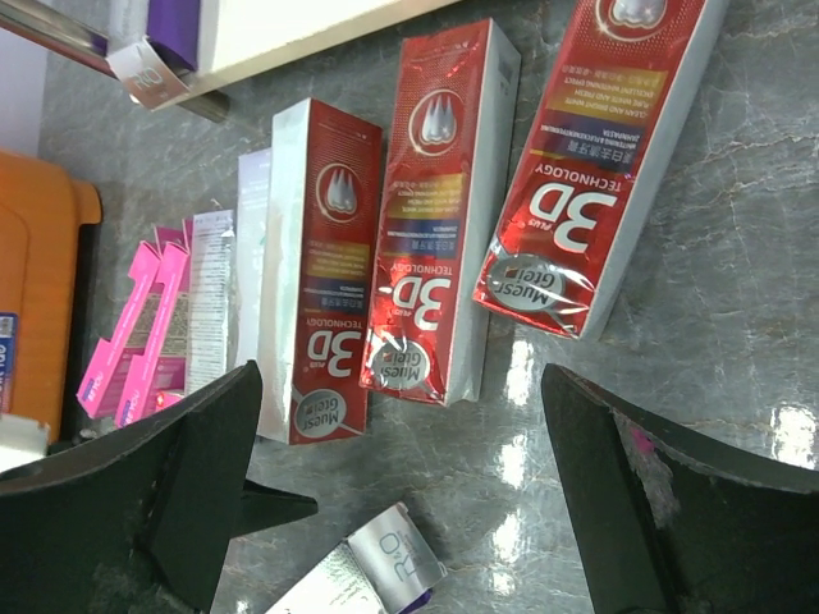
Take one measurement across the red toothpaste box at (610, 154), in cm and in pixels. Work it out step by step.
Real span ≈ 6.0 cm
Edges: (533, 125), (662, 175)
Span in pixels = √((662 - 533)² + (175 - 125)²) = 138 px
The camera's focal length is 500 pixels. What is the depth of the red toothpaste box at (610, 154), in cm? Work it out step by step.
Depth = focal length × real span / span in pixels = 500 × 6.0 / 138 = 21.7 cm
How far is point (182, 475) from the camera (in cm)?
9.7
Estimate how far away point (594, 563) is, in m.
0.110
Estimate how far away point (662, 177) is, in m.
0.219
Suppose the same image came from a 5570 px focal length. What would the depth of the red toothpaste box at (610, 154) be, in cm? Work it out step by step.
Depth = focal length × real span / span in pixels = 5570 × 6.0 / 138 = 242.2 cm
